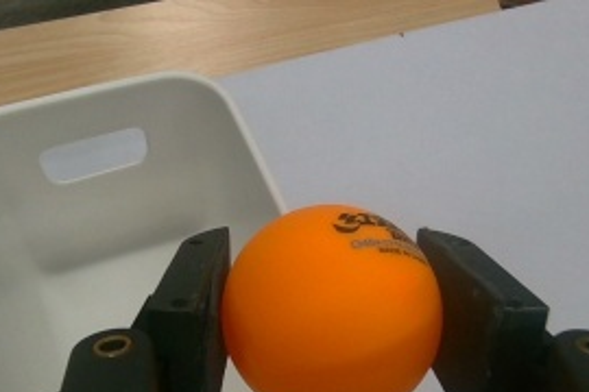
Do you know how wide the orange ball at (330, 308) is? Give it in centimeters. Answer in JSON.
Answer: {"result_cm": 4.0}
